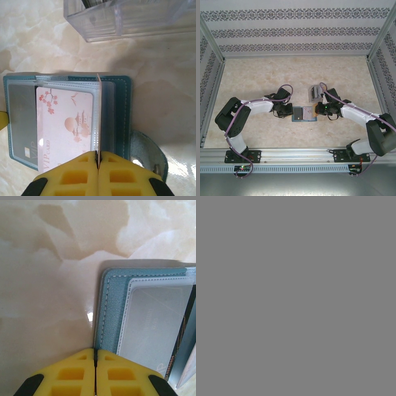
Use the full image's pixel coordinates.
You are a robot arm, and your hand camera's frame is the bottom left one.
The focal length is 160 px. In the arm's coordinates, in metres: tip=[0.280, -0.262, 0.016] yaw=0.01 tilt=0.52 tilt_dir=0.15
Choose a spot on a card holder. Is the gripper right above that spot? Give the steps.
Card holder: pixel (112, 305)
Spot straight below the gripper: (94, 355)
Error right in the picture ≈ 0.008 m
Error up in the picture ≈ 0.032 m
Picture right, in the arm's axes = (cos(yaw), sin(yaw)) = (cos(0.01), sin(0.01)) = (1.000, 0.010)
Picture up, in the arm's axes = (-sin(yaw), cos(yaw)) = (-0.010, 1.000)
Move = error right * picture right + error up * picture up = 0.008 * (1.000, 0.010) + 0.032 * (-0.010, 1.000) = (0.008, 0.032) m
New position = tip + move = (0.280, -0.262) + (0.008, 0.032) = (0.288, -0.230) m
Length of the move = sqrt(0.008^2 + 0.032^2) = 0.033 m
Lined up (within 0.02 m)? 0.033 >= 0.02, so no
